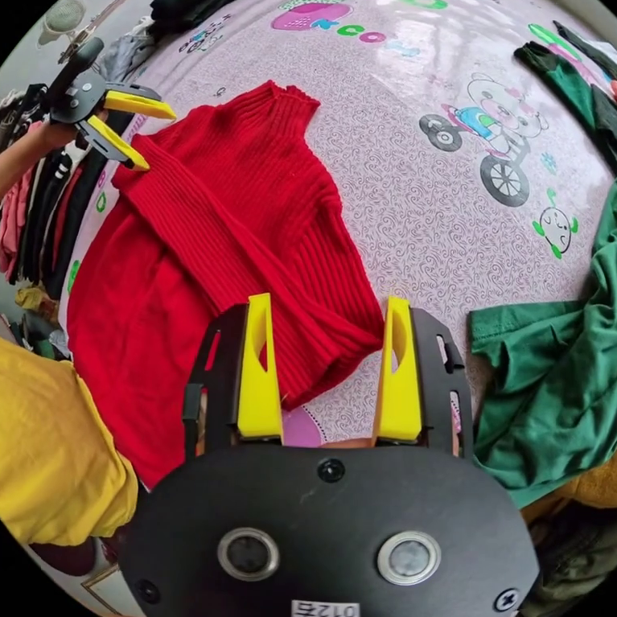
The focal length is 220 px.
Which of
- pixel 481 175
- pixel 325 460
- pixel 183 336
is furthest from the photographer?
pixel 183 336

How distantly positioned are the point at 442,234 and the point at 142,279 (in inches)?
12.53

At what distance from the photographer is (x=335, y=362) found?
0.469 ft

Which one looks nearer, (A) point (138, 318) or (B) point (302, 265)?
(B) point (302, 265)

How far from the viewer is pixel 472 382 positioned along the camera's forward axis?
0.476ft

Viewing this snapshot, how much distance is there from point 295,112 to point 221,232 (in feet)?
0.434

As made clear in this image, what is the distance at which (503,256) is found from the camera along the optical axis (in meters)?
0.131

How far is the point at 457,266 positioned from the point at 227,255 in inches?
7.09

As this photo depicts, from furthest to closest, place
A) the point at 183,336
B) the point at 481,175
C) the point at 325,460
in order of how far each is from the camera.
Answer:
the point at 183,336 > the point at 481,175 > the point at 325,460

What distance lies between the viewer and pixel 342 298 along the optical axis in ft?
0.527

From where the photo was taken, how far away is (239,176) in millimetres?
184

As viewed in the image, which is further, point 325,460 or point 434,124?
point 434,124

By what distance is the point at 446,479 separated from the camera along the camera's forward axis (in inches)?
1.58

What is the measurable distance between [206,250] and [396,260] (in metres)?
0.156

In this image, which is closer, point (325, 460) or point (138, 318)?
point (325, 460)

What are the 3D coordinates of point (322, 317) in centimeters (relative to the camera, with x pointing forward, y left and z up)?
(14.3, -0.9, -0.6)

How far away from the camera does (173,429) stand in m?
0.236

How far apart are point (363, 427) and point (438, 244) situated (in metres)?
0.161

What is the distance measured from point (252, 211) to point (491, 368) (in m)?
0.241

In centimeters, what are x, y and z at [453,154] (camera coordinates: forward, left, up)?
(13.5, -11.9, 12.7)

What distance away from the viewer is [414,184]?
0.149 metres

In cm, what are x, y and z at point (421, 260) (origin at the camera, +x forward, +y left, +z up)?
(15.3, -8.4, 3.6)

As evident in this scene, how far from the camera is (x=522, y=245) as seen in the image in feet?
0.406
